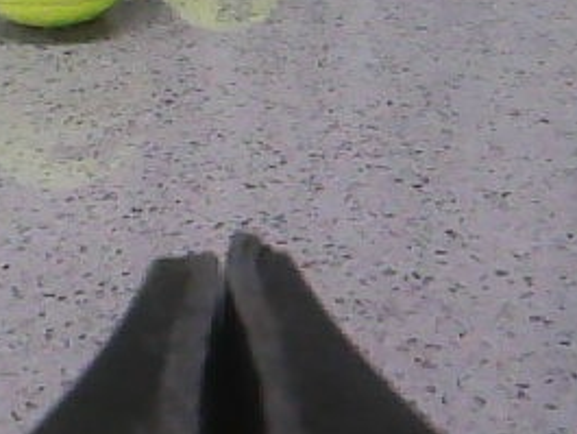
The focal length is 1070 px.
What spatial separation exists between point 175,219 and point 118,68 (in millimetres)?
91

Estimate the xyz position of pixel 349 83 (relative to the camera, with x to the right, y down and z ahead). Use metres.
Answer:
(0.020, -0.042, 0.344)

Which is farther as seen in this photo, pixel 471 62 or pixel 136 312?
pixel 471 62

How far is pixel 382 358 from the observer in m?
0.23

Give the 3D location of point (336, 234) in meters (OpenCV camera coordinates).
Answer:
(0.012, 0.004, 0.272)

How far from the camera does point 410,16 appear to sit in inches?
15.56

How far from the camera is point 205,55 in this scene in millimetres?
358

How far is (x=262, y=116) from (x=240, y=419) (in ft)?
0.72

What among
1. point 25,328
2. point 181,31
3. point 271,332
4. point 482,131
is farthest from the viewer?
point 181,31

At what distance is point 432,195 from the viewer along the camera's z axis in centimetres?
28.9

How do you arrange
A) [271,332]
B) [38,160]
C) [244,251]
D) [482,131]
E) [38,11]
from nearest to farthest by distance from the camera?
1. [271,332]
2. [244,251]
3. [38,160]
4. [482,131]
5. [38,11]

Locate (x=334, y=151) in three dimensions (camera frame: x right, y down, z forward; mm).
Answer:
(13, -19, 307)

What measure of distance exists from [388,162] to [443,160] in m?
0.02

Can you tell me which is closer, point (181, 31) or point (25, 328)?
point (25, 328)

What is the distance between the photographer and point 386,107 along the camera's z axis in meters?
0.33

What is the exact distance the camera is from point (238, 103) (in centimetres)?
32.9

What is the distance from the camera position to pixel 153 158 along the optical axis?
0.30 metres

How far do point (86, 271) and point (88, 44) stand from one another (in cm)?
13.1

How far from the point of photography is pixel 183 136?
31.0 centimetres

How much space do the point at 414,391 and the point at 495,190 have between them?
0.276 feet

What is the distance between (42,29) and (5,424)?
0.625 ft

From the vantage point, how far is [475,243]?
0.27 meters

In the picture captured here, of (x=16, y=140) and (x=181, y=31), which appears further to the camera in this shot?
(x=181, y=31)
